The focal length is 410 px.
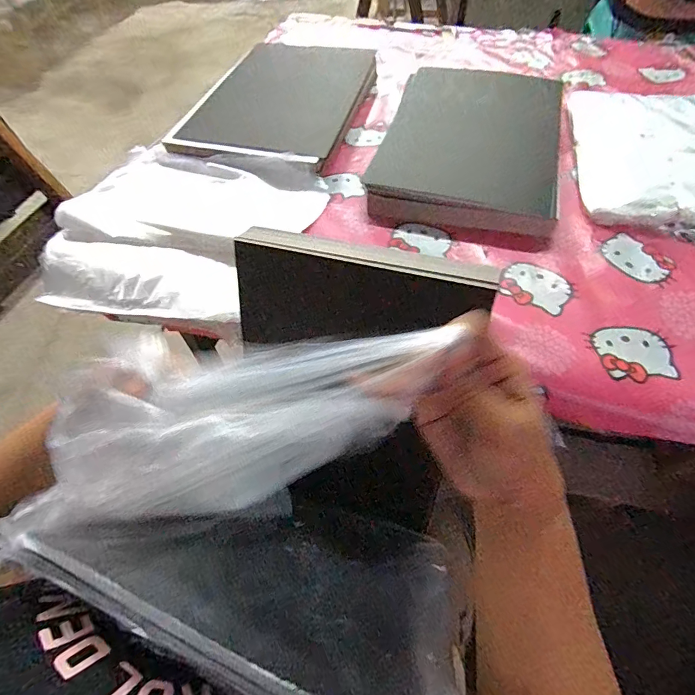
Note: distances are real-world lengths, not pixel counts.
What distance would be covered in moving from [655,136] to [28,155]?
2.006m

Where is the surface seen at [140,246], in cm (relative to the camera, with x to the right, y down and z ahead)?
(-27.7, -13.6, 54.9)

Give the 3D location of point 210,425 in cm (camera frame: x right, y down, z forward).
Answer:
(-8.3, 4.8, 25.0)

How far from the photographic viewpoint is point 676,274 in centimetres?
48.3

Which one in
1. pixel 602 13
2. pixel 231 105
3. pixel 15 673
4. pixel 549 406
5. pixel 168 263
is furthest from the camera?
pixel 602 13

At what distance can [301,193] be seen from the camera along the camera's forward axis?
0.602 meters

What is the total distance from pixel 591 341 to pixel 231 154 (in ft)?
1.832

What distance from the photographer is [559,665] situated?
24.3cm

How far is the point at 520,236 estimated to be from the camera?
54.4 centimetres

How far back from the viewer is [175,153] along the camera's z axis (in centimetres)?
64.1

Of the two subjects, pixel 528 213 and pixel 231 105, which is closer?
pixel 528 213

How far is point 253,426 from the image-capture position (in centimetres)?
24.5

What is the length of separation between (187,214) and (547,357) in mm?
547

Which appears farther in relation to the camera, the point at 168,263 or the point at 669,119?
the point at 669,119

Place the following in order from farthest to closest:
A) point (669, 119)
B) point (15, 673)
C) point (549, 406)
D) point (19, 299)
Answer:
point (19, 299) > point (669, 119) > point (549, 406) > point (15, 673)

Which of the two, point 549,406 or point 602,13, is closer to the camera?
point 549,406

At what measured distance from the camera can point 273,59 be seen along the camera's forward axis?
2.595 feet

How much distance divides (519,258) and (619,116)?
35.8 cm

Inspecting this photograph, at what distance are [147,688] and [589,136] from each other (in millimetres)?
820

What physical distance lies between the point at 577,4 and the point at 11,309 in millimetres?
2308

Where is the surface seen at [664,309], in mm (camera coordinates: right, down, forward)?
(354, -42, 458)

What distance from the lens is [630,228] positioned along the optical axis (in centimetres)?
52.7

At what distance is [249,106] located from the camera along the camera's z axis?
0.820 meters
